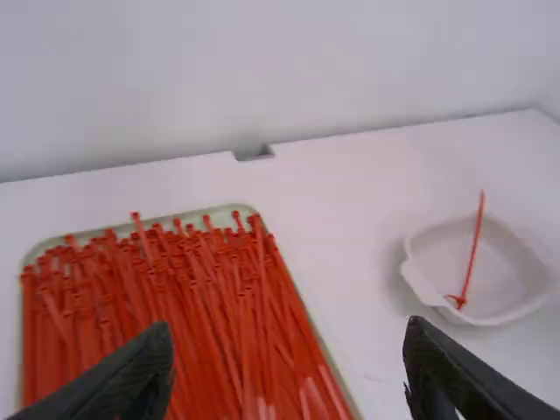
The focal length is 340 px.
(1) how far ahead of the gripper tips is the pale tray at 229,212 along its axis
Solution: ~33.7 centimeters
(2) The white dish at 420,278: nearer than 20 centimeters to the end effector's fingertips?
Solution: No
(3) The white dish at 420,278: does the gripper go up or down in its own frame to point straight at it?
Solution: Down
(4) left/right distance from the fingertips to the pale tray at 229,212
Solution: Left 7.7 centimeters
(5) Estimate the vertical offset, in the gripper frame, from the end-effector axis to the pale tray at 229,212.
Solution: Down 12.5 centimeters
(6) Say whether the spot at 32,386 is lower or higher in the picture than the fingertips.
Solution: Lower
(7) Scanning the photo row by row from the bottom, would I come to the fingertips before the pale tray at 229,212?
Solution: Yes
